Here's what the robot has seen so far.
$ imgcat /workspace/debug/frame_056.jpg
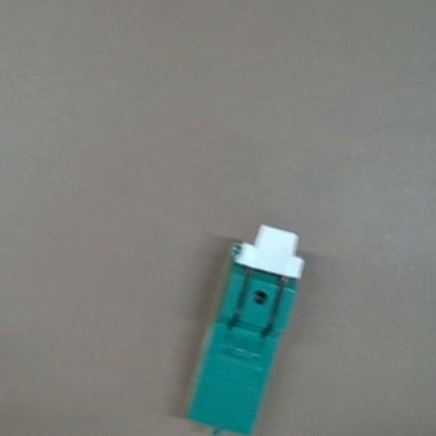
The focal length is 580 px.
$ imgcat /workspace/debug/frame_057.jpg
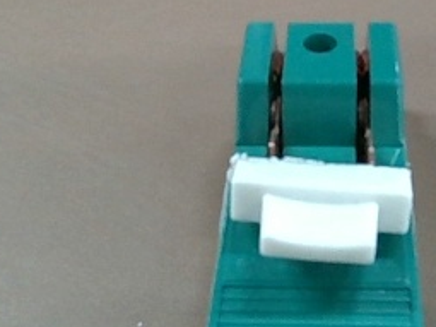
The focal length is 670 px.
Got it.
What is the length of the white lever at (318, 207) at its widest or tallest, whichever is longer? 0.9 inches
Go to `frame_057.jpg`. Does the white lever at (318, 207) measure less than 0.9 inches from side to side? Yes
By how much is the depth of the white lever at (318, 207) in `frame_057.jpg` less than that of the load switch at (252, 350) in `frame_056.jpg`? 9.0 inches
